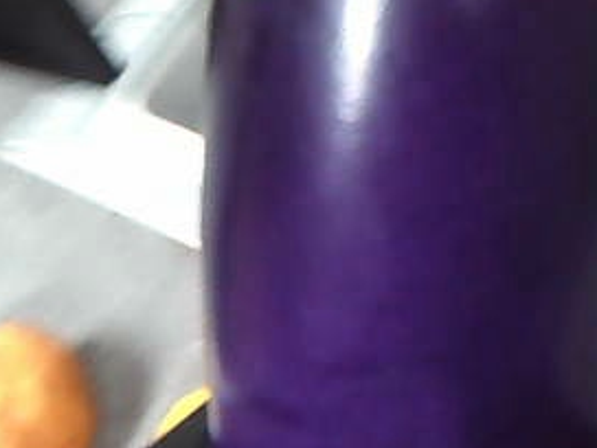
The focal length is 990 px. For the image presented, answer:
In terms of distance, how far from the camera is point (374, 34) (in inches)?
2.71

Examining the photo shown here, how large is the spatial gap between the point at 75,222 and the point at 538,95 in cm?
40.7

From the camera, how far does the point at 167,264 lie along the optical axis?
43.0cm

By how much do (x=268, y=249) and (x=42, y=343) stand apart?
32.7 cm

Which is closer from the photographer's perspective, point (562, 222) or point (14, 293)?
point (562, 222)

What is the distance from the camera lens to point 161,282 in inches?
16.80

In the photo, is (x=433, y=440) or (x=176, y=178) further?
(x=176, y=178)

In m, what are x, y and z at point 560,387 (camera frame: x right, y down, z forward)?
(0.021, 0.013, 0.080)

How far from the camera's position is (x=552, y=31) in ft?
0.223

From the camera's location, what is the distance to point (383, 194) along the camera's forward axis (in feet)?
0.235

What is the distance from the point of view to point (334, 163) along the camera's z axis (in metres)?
0.073

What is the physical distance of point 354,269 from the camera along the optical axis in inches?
2.92

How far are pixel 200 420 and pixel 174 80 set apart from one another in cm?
38.4

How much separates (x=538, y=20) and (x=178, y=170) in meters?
0.392

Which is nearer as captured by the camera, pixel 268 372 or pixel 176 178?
pixel 268 372

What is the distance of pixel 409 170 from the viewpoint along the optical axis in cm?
7.1

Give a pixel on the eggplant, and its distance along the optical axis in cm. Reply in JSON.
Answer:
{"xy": [446, 163], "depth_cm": 7.0}

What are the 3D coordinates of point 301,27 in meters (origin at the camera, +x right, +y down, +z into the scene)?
(0.000, -0.014, 0.072)
